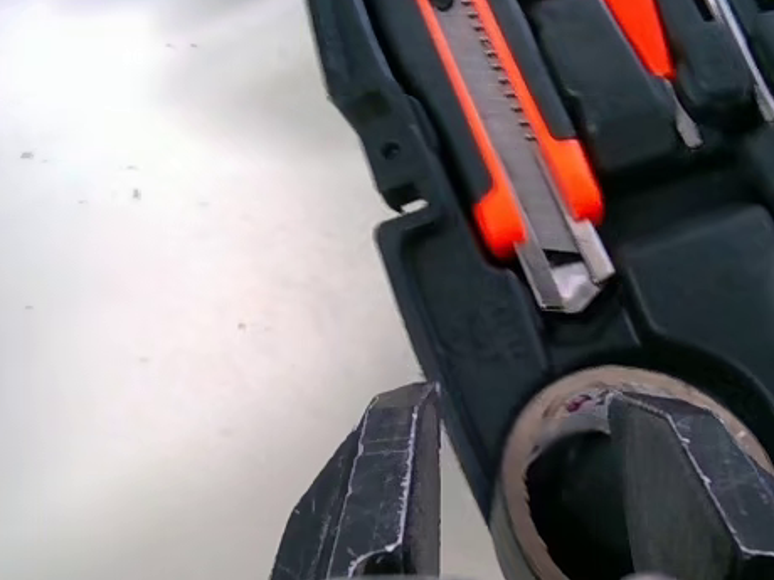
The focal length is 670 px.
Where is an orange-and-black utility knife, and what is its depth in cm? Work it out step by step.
Location: (460, 46)
Opposite edges: (449, 160), (564, 109)
Apparent size = √((564 − 449)² + (160 − 109)²) = 126 px
True size ≈ 2.7 cm
Depth = focal length × true size / apparent size = 670 × 2.7 / 126 = 14.4 cm
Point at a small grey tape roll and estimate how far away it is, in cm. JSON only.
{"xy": [572, 407], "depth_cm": 12.8}
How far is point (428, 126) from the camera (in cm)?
14.6
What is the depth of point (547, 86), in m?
0.145
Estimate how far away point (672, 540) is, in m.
0.087
